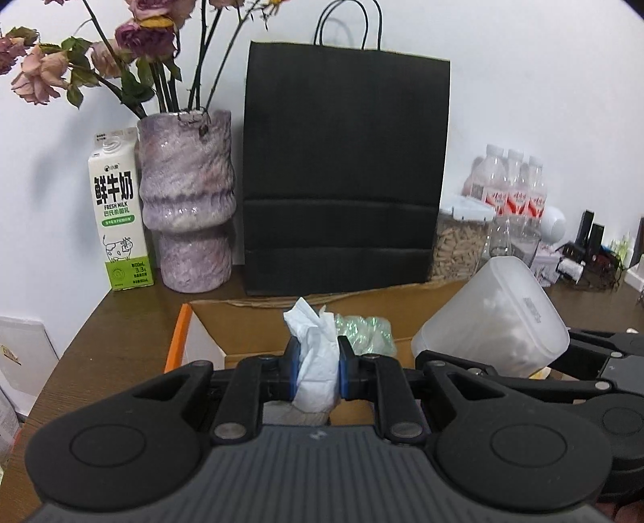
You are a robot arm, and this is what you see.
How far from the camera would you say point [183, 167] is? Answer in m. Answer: 0.307 m
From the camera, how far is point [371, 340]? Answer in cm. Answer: 24.5 cm
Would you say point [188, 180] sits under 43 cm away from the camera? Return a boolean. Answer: true
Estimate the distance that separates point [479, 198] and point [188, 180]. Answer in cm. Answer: 44.9 cm
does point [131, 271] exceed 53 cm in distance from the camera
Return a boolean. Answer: false
